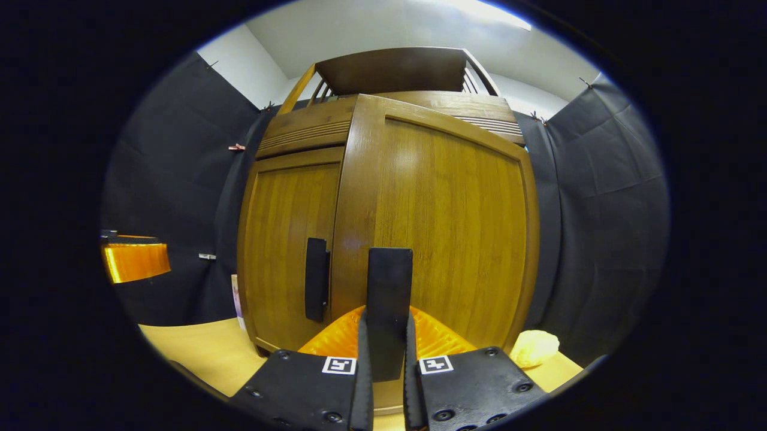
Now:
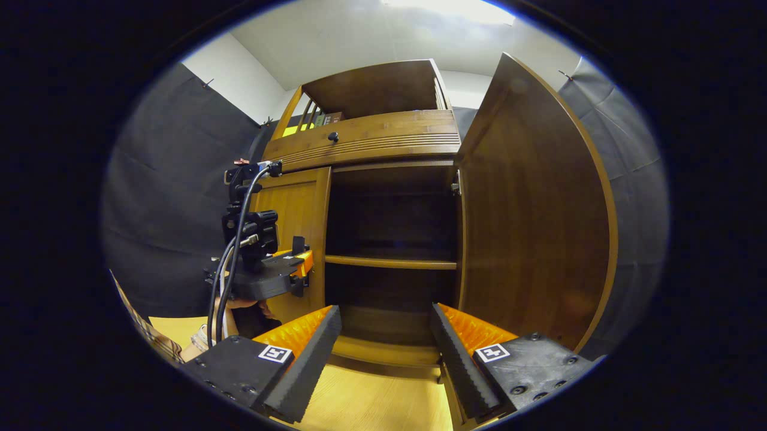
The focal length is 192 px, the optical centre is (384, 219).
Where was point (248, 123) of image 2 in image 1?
[247, 107]
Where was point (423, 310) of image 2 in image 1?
hidden
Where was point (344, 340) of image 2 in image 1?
hidden
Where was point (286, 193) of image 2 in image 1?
[295, 177]
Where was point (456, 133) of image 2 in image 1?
[515, 123]
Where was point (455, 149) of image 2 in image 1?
[519, 139]
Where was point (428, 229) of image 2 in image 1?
hidden
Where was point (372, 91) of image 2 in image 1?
[394, 74]
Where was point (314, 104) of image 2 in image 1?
[325, 86]
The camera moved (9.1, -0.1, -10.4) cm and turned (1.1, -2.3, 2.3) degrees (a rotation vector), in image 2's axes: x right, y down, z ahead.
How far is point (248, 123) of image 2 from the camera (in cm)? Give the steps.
In image 1: (247, 107)
Lens distortion: too large to triangulate
Depth ≈ 92.5 cm
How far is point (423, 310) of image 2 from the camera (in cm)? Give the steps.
In image 1: hidden, so can't triangulate
Depth ≈ 66.0 cm
